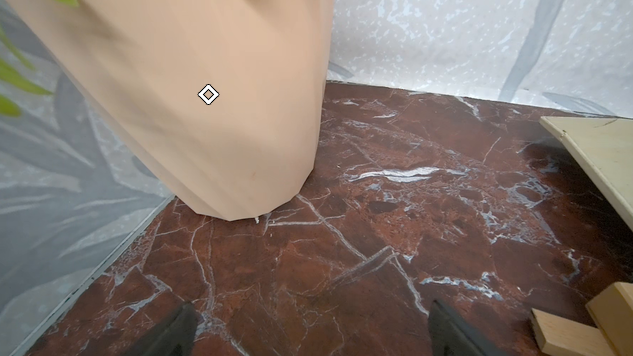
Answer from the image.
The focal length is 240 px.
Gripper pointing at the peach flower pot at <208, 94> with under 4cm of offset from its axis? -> No.
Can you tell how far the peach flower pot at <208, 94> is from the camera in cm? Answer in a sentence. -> From the viewpoint of this photo, the peach flower pot at <208, 94> is 12.6cm away.
